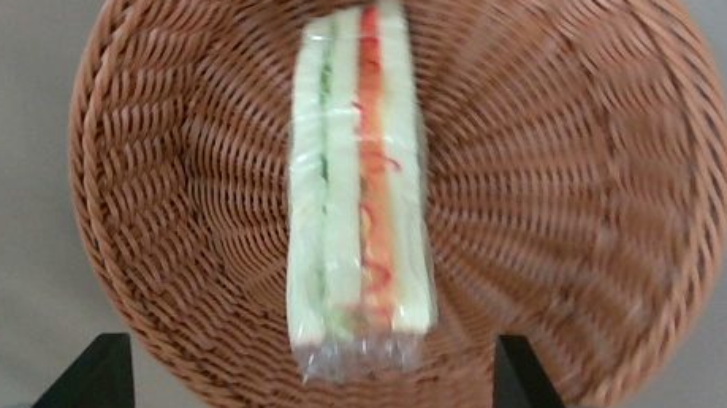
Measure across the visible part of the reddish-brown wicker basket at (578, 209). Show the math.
Real size ~ 28.9 cm
Edge pixels: (106, 290), (692, 21)
Apparent size = sqrt((692 - 106)**2 + (290 - 21)**2) = 645 px
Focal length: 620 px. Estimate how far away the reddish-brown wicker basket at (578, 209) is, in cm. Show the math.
Distance from the camera = focal length * real size / apparent size = 620 * 28.9 / 645 = 27.8 cm
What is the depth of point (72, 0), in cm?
32.2
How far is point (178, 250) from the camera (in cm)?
33.0
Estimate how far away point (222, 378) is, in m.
0.324
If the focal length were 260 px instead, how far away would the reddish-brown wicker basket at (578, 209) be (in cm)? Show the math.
Distance from the camera = focal length * real size / apparent size = 260 * 28.9 / 645 = 11.6 cm
